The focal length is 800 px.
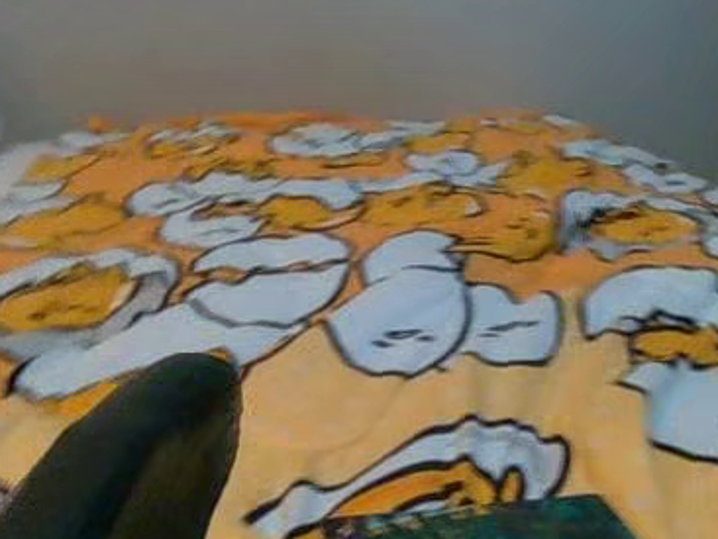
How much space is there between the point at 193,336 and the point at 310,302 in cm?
9.2

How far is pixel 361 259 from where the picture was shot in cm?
67.9

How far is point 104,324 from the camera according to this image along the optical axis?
23.12 inches

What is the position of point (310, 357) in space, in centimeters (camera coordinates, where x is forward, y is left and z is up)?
(51.0, 3.0, -5.7)

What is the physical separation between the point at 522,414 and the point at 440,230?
338mm

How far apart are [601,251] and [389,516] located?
40.1 centimetres

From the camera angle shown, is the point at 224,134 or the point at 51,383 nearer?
the point at 51,383

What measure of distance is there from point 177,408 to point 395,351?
42.9 cm

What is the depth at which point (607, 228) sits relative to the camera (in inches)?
28.82

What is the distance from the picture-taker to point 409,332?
1.759ft

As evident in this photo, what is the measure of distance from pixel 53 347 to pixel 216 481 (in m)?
0.497

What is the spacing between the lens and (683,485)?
367 millimetres

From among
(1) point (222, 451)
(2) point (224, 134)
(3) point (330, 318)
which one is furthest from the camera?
(2) point (224, 134)

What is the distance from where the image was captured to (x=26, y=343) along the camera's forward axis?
1.844 feet

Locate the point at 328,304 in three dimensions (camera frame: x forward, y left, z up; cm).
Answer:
(60.2, 2.2, -2.8)

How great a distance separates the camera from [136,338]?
0.564m

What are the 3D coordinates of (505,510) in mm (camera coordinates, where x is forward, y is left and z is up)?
(350, -66, -109)

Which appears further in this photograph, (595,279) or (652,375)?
(595,279)

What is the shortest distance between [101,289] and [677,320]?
1.441ft

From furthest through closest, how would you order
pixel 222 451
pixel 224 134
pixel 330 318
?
pixel 224 134
pixel 330 318
pixel 222 451

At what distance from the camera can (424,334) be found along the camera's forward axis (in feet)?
1.743

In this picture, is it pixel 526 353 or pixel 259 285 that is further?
pixel 259 285

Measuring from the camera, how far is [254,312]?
1.947 feet
